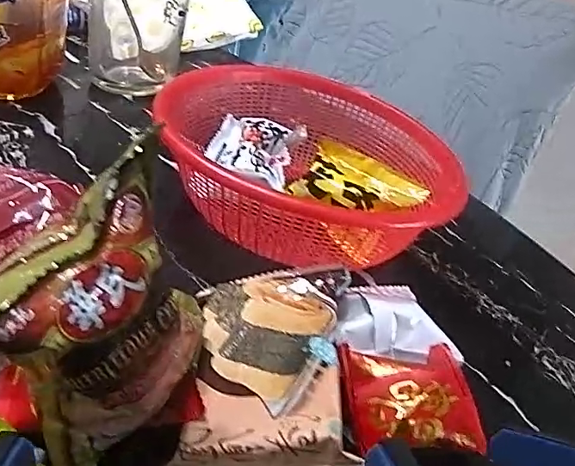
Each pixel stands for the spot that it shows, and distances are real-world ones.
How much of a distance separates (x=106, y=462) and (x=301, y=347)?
0.082 m

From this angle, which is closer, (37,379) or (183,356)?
(37,379)

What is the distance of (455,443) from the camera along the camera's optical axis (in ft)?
0.621

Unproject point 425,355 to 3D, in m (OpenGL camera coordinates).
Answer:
(0.062, -0.052, -0.223)

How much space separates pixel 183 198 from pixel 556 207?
1562 mm

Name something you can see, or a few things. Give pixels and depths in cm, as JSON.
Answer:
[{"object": "biscuit packet", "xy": [266, 382], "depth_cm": 18.0}, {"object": "brown packet", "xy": [102, 339], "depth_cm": 11.9}]

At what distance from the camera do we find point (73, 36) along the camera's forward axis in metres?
0.496

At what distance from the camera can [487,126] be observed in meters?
0.618

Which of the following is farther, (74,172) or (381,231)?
(74,172)

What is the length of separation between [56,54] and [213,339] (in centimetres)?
28.7

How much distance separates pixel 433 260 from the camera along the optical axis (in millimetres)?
321

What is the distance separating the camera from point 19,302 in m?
0.108

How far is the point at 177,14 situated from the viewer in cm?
37.4

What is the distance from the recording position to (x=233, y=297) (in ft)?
0.712

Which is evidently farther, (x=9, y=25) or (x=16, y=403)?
(x=9, y=25)

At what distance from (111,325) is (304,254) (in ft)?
0.467

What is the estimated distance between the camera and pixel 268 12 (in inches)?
64.88

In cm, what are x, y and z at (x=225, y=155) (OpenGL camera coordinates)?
(-3.5, 4.5, -30.3)
